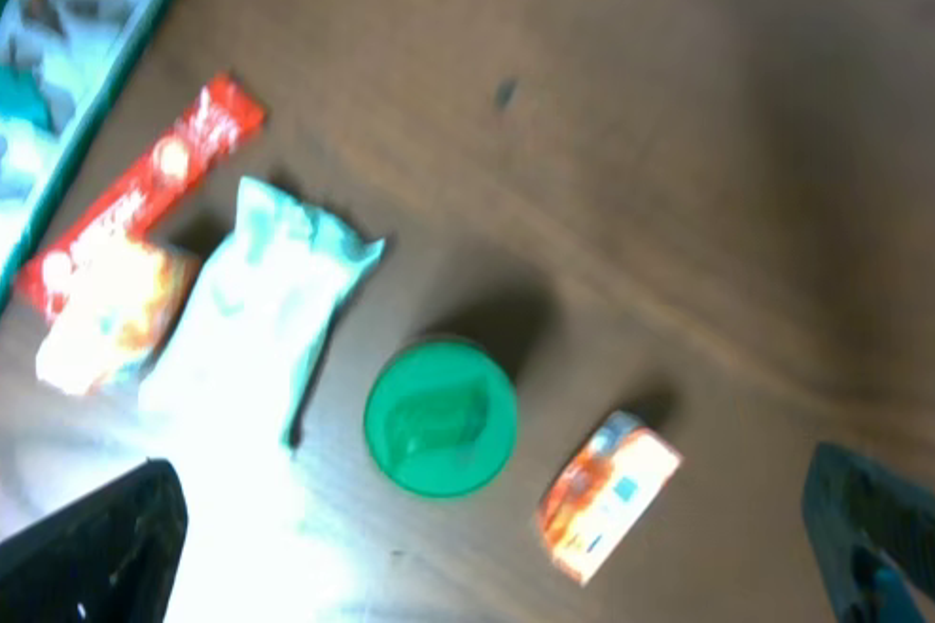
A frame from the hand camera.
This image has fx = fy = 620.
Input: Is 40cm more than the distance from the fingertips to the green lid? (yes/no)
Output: Yes
